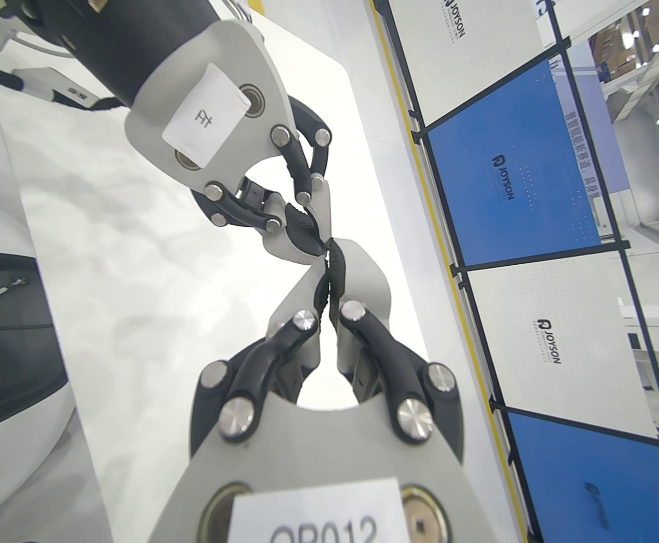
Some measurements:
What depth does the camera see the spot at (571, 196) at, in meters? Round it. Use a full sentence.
The estimated depth of the spot at (571, 196) from the camera is 1.6 m.
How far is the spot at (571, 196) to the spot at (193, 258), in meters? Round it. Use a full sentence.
Taking depth into account, the spot at (571, 196) and the spot at (193, 258) are 2.3 m apart.
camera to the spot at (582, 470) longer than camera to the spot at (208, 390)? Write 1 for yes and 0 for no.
1
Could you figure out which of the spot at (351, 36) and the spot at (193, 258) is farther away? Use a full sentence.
In this photo, of the spot at (351, 36) and the spot at (193, 258), the more distant one is the spot at (351, 36).
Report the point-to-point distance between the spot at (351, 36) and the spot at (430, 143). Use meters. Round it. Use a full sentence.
The segment joining the spot at (351, 36) and the spot at (430, 143) has a length of 1.1 m.
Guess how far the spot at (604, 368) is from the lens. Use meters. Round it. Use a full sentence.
The spot at (604, 368) lies at roughly 1.6 m from the camera.
